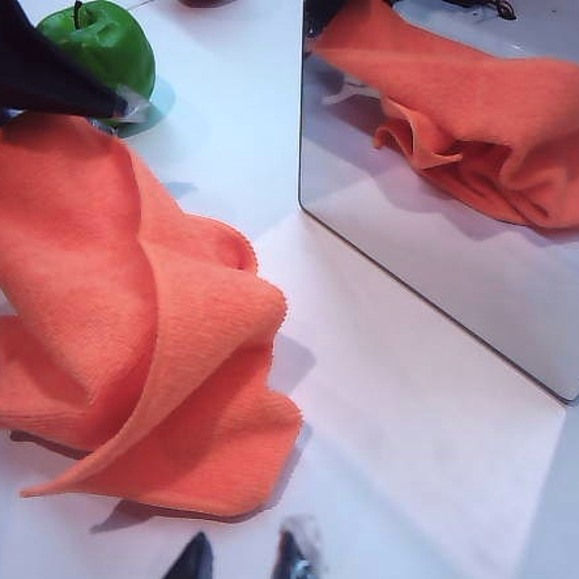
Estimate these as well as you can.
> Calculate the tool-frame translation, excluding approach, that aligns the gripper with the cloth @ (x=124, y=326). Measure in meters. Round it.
You'd move 0.07 m left and 0.05 m down.
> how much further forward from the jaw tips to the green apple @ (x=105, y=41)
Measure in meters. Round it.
0.35 m or so.
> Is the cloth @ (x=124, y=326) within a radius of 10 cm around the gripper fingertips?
no
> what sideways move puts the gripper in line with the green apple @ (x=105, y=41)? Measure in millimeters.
Probably 124 mm left.
